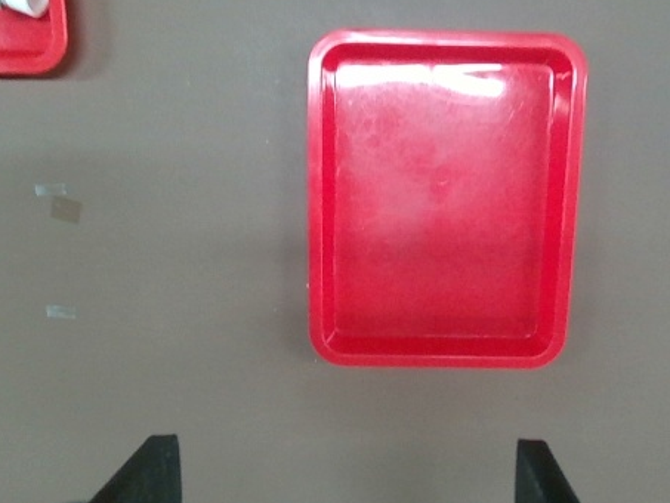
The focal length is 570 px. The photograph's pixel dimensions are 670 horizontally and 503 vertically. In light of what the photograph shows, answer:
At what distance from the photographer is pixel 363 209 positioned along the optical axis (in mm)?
589

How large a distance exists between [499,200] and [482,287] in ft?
0.307

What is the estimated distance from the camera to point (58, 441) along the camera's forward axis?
675 millimetres

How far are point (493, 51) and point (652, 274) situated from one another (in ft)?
0.948

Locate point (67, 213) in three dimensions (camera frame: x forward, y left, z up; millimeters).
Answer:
(620, 276, 39)

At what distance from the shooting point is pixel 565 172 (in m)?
0.542

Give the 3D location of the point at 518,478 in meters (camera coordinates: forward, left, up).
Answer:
(0.141, -0.046, -0.058)

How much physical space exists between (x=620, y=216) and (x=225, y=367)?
0.451m

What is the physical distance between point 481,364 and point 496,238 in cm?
13.1

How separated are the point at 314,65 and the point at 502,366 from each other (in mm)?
352

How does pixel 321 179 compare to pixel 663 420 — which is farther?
pixel 663 420

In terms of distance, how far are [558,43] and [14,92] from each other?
1.757ft

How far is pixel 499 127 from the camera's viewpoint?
1.837 ft

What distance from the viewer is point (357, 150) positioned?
0.577 metres

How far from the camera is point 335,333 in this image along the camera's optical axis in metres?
0.610

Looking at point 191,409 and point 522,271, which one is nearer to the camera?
point 522,271

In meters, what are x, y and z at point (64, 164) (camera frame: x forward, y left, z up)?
(0.609, 0.274, 0.089)

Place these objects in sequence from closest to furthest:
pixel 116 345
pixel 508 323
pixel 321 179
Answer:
pixel 321 179 < pixel 508 323 < pixel 116 345

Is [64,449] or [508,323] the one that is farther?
[64,449]

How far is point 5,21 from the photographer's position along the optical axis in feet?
1.902

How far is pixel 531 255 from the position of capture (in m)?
0.583

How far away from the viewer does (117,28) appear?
1.890ft

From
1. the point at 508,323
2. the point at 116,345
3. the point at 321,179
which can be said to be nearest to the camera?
the point at 321,179
